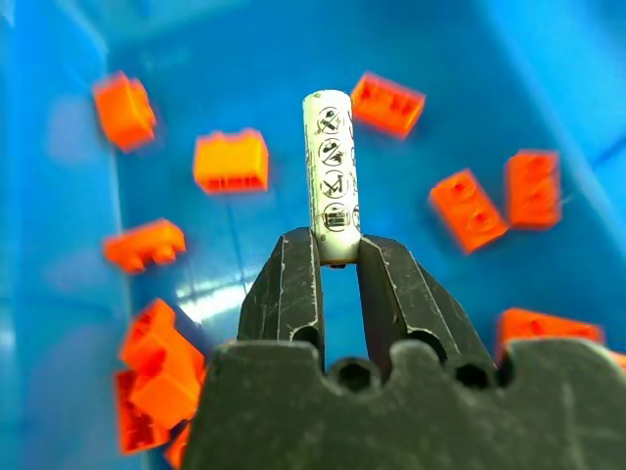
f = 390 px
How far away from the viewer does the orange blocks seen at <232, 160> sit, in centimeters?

17.9

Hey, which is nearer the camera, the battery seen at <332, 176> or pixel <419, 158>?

battery seen at <332, 176>

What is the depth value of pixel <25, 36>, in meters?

0.172

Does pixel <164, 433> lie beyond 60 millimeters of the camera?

Yes

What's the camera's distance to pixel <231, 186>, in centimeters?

18.8

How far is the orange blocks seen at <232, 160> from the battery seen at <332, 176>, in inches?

3.4

